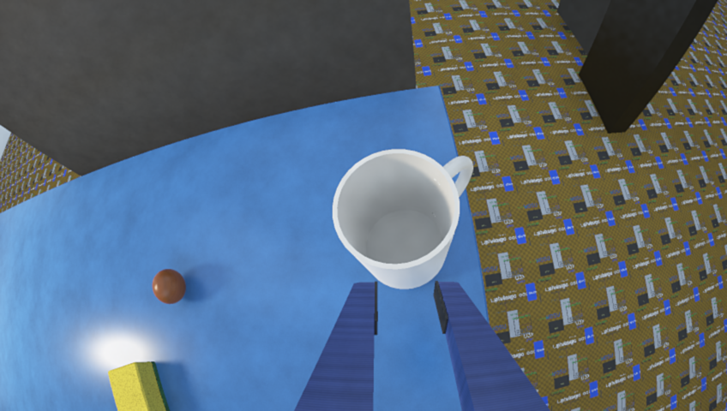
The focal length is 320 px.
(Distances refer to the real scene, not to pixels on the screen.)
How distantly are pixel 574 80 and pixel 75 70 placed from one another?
5.720ft

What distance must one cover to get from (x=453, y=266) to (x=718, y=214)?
1.532 m

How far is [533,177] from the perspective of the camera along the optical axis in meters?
1.006

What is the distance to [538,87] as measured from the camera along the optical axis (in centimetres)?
112.9

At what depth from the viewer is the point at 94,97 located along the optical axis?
2.032 feet

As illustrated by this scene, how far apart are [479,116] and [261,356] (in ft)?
3.637

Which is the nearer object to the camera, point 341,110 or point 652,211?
point 341,110

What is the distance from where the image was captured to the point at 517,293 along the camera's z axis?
2.913 feet

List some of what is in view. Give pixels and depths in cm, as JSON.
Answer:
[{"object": "mug", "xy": [400, 214], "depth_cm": 30.7}, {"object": "sponge", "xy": [138, 387], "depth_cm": 25.3}, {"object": "ball", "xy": [169, 286], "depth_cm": 29.0}]

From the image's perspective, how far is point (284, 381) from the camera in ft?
0.889

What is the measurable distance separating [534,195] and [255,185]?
94.2 centimetres

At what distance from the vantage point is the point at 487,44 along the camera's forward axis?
1.253 meters

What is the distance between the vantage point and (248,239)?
330 mm

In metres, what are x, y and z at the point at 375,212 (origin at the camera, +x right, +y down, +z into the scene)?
(0.011, 0.007, 0.289)

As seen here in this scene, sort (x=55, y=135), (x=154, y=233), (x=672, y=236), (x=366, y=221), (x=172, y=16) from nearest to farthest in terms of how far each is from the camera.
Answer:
1. (x=366, y=221)
2. (x=154, y=233)
3. (x=172, y=16)
4. (x=55, y=135)
5. (x=672, y=236)

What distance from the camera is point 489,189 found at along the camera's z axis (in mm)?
1021

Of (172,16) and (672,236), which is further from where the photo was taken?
(672,236)

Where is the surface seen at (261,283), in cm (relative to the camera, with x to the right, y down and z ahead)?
(-10.3, 8.0, 31.0)
